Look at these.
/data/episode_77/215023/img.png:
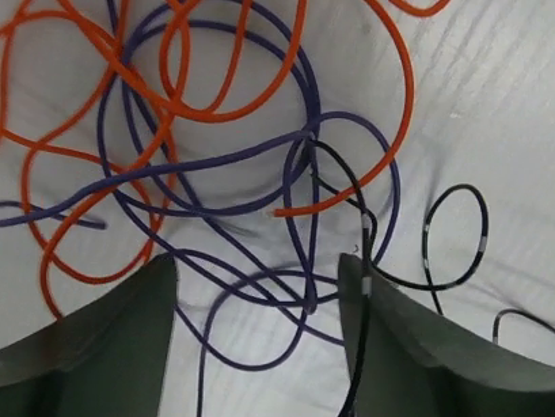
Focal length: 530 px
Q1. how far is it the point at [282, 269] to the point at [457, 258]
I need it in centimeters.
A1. A string stretched from the point at [282, 269] to the point at [457, 258] would measure 5.4 cm.

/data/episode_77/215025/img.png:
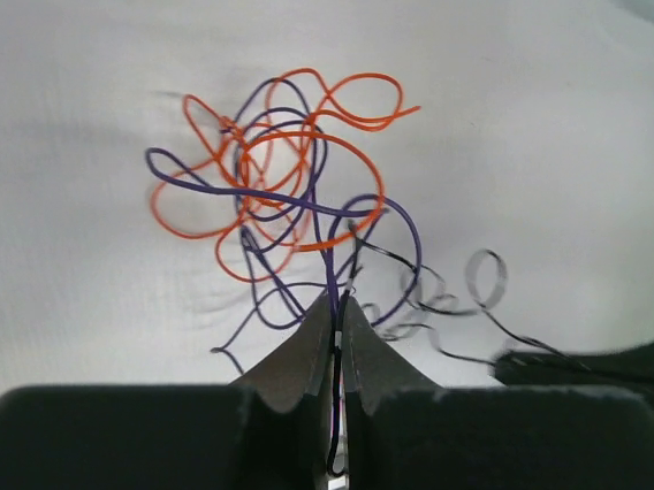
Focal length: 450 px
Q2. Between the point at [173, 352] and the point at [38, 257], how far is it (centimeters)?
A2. Going straight from the point at [38, 257] to the point at [173, 352] covers 8.7 cm.

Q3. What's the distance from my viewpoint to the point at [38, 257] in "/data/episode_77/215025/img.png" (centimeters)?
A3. The point at [38, 257] in "/data/episode_77/215025/img.png" sits 22.0 cm from the camera.

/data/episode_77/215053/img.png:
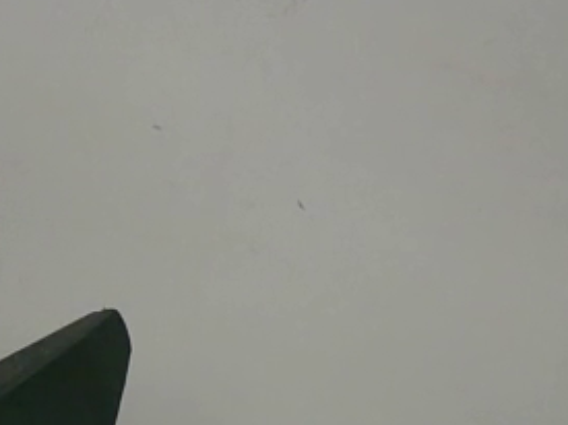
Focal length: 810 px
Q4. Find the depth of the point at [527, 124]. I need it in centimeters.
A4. From the viewpoint of this photo, the point at [527, 124] is 64.0 cm away.

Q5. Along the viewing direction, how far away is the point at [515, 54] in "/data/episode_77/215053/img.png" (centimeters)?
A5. By my estimate, the point at [515, 54] in "/data/episode_77/215053/img.png" is 69.0 cm from the camera.

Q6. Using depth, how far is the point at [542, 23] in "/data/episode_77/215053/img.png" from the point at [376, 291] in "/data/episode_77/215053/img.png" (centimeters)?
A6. The straight-line distance between the point at [542, 23] in "/data/episode_77/215053/img.png" and the point at [376, 291] in "/data/episode_77/215053/img.png" is 36.6 cm.

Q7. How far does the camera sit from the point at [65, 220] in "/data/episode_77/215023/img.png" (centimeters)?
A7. By my estimate, the point at [65, 220] in "/data/episode_77/215023/img.png" is 14.9 cm from the camera.

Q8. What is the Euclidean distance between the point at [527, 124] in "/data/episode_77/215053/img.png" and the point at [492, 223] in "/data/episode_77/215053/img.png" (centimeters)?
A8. The Euclidean distance from the point at [527, 124] in "/data/episode_77/215053/img.png" to the point at [492, 223] in "/data/episode_77/215053/img.png" measures 11.8 cm.

